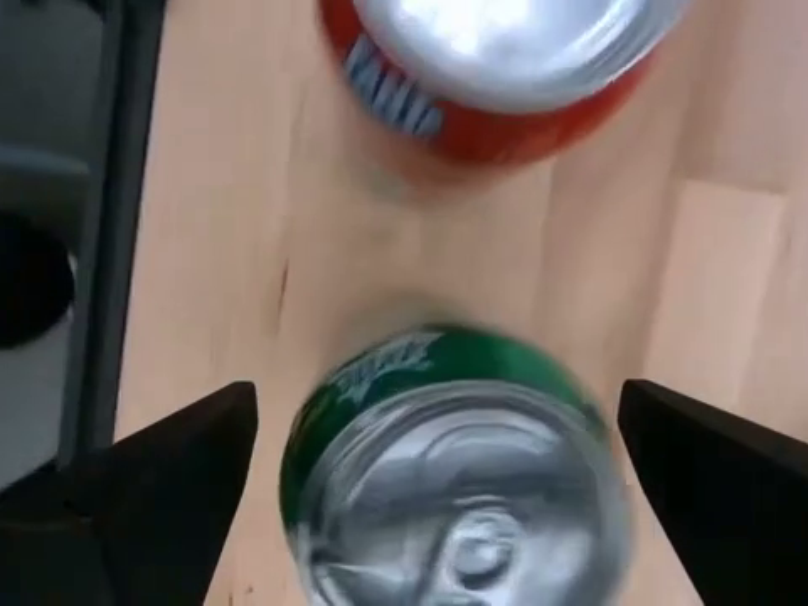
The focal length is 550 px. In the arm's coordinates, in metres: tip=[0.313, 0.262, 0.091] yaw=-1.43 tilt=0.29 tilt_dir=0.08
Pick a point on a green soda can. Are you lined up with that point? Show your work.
Green soda can: pixel (446, 463)
Going straight down, the gripper lands at: (446, 400)
Error right in the picture ≈ -0.003 m
Error up in the picture ≈ -0.005 m
Picture right, in the arm's axes = (cos(yaw), sin(yaw)) = (cos(-1.43), sin(-1.43)) = (0.140, -0.990)
Picture up, in the arm's axes = (-sin(yaw), cos(yaw)) = (0.990, 0.140)
Move = error right · picture right + error up · picture up = -0.003 · (0.140, -0.990) + (-0.005) · (0.990, 0.140) = (-0.005, 0.002) m
New position = tip + move = (0.313, 0.262) + (-0.005, 0.002) = (0.308, 0.264) m
Distance to move = √((-0.005)² + 0.002²) = 0.005 m
Lined up (within 0.02 m)? 0.005 < 0.02, so yes
